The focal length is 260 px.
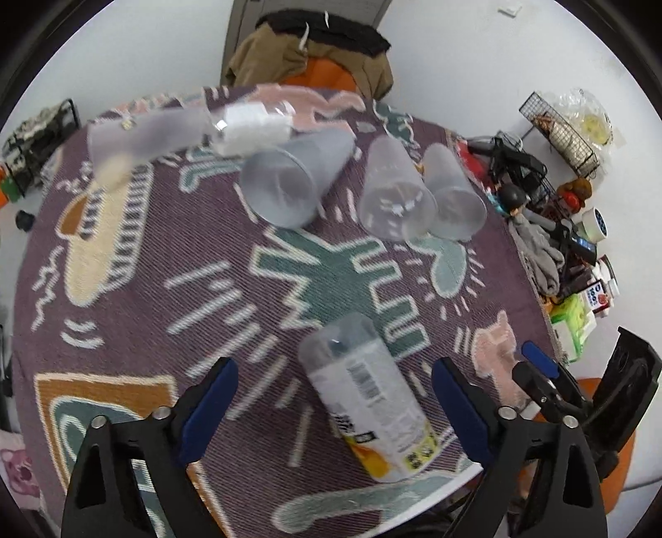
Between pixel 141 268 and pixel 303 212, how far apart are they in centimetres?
16.9

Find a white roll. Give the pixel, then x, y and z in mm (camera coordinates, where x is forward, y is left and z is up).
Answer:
(253, 124), at (241, 93, 189)

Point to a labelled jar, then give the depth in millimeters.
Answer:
(368, 402), 156 millimeters

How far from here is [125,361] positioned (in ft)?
0.513

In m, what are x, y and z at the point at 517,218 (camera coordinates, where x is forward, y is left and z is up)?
(0.432, -0.401, 0.151)

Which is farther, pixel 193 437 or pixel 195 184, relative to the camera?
pixel 195 184

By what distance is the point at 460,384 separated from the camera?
0.293ft

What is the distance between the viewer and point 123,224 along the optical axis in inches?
7.84

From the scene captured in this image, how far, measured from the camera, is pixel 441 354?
0.257 meters

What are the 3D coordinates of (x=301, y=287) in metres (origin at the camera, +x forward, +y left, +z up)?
(0.238, 0.030, 0.000)

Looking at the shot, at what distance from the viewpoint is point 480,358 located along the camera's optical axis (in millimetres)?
272

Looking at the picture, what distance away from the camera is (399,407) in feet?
0.513

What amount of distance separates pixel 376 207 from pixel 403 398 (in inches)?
7.47

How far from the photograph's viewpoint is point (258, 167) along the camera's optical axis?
0.217 meters

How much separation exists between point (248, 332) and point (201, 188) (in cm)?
17.7

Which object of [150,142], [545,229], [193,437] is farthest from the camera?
[545,229]

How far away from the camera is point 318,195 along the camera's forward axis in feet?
0.711

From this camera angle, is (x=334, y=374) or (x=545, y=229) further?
(x=545, y=229)

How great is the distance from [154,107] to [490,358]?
61.1cm
